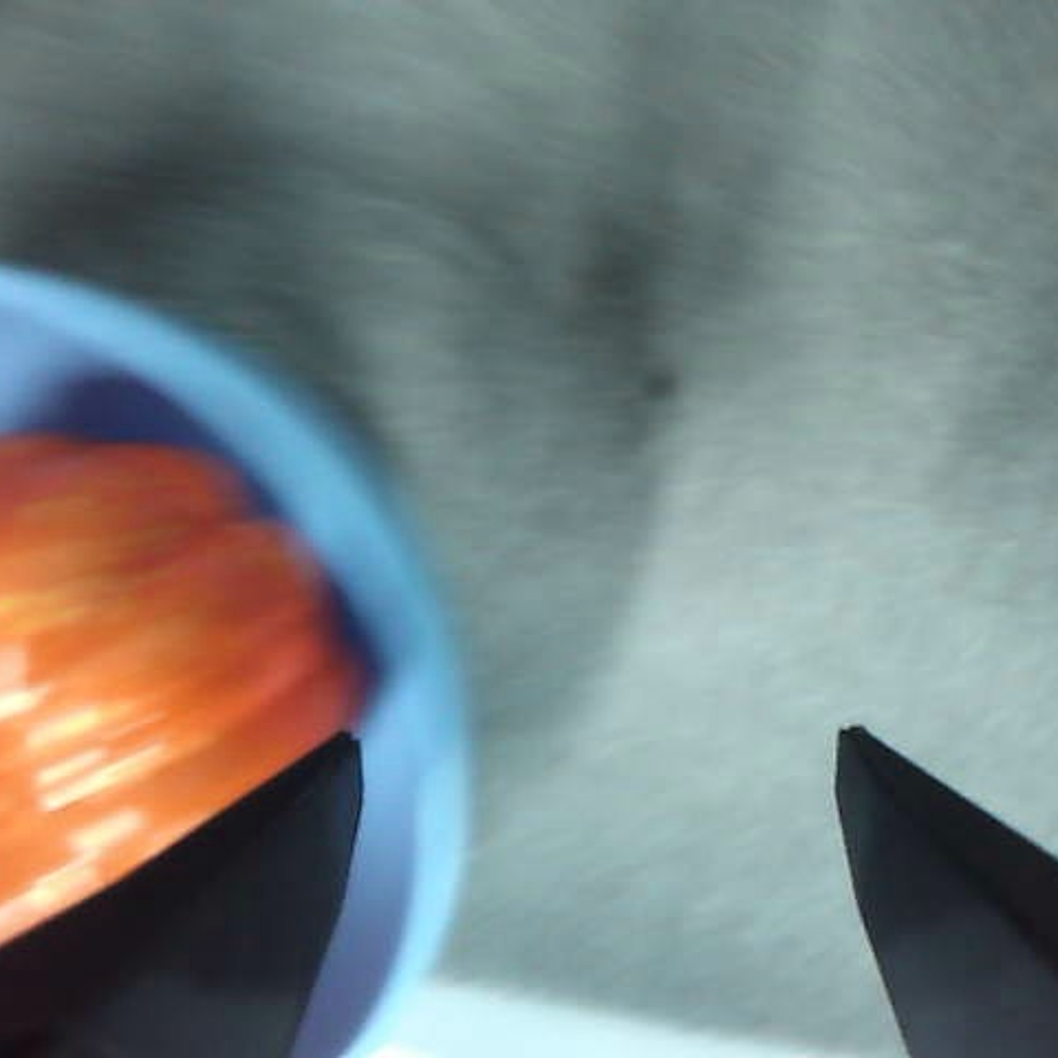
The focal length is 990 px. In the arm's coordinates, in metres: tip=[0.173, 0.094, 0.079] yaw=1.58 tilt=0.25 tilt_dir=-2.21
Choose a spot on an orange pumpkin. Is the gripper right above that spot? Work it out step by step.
Orange pumpkin: at (109, 655)
Where the gripper would land: (663, 620)
Offset right in the image ≈ -0.064 m
Offset up in the image ≈ 0.010 m (measured parallel to the ground, though from here the point appears below the landing spot)
Image right, in the arm's axes = (cos(yaw), sin(yaw)) = (cos(1.58), sin(1.58)) = (-0.009, 1.000)
Image up, in the arm's axes = (-sin(yaw), cos(yaw)) = (-1.000, -0.009)
Move = offset right × image right + offset up × image up = -0.064 × (-0.009, 1.000) + 0.010 × (-1.000, -0.009) = (-0.009, -0.064) m
Goal = tip + move = (0.173, 0.094) + (-0.009, -0.064) = (0.164, 0.030) m
Length of the move = √((-0.009)² + (-0.064)²) = 0.065 m
Lined up (within 0.02 m)? 0.065 ≥ 0.02, so no
